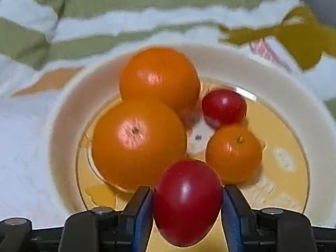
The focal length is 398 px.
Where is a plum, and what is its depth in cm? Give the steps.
Position in the image: (188, 202)
Edge pixels: (167, 241), (205, 164)
Apparent size = √((205 − 167)² + (241 − 164)²) = 86 px
Actual size ≈ 3.2 cm
Depth = focal length × actual size / apparent size = 398 × 3.2 / 86 = 14.8 cm
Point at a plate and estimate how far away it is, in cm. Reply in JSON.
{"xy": [328, 140], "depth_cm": 26.7}
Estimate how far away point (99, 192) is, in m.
0.246
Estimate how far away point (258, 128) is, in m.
0.297
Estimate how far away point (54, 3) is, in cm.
68.0
